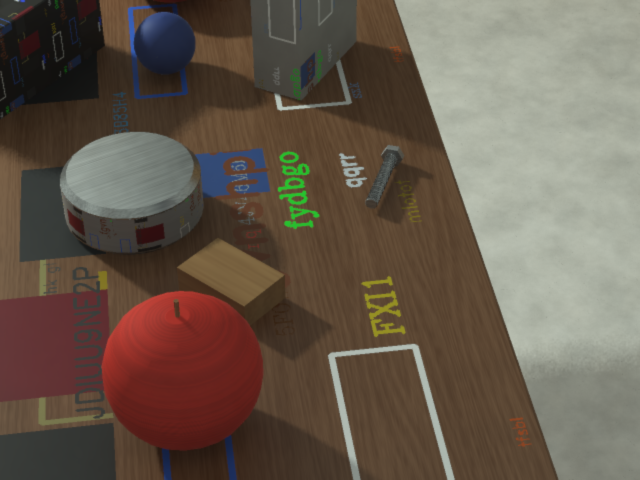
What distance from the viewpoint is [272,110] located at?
1.011 m

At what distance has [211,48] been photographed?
1.071 meters

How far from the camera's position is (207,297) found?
0.763m

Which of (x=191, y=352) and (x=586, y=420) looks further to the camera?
(x=586, y=420)

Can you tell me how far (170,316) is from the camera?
74.4 centimetres

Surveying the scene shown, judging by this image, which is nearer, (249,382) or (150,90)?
(249,382)

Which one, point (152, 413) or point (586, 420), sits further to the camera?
point (586, 420)

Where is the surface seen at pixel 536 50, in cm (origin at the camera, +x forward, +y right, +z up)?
(237.9, 34.4, 30.1)

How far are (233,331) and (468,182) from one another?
1.401 meters

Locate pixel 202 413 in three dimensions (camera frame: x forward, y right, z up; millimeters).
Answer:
(734, -58, -85)

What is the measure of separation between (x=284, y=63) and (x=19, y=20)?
0.177 metres

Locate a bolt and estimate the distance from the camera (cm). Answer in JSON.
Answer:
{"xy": [384, 174], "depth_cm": 93.9}

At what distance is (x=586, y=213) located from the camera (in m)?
2.063

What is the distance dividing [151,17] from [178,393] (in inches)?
14.86

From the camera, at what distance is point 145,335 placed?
73.8 cm

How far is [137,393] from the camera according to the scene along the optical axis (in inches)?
28.85

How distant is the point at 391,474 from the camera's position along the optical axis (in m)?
0.762

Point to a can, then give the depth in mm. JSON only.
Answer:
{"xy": [132, 193], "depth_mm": 886}

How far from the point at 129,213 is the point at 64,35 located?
0.211 meters
